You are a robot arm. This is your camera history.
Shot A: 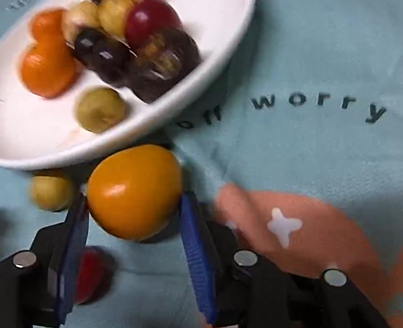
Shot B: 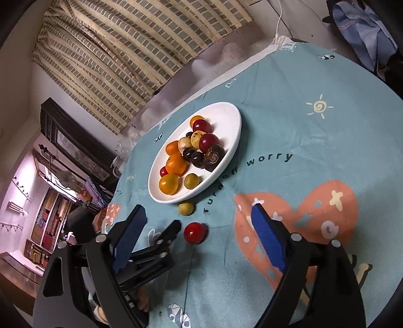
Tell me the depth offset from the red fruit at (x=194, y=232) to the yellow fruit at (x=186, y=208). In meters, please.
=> 0.049 m farther.
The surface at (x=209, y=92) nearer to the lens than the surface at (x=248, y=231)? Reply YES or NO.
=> NO
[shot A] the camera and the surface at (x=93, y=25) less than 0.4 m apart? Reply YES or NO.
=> YES
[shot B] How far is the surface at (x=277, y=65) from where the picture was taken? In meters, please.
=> It's about 0.286 m away.
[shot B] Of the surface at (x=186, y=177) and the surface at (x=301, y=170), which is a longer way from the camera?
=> The surface at (x=186, y=177), it's more distant.
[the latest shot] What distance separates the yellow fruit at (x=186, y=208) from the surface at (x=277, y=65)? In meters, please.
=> Approximately 0.379 m.
